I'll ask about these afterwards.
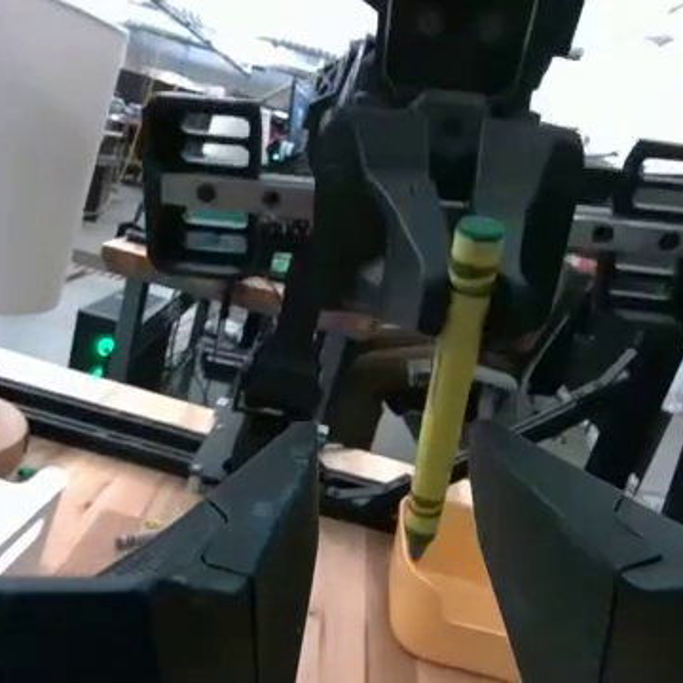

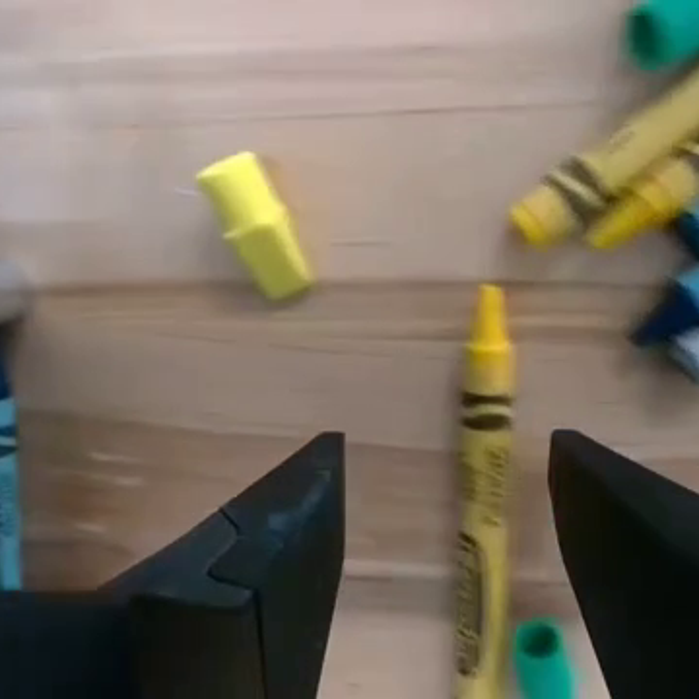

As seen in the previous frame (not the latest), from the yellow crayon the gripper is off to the left.
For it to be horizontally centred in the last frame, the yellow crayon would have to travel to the left.
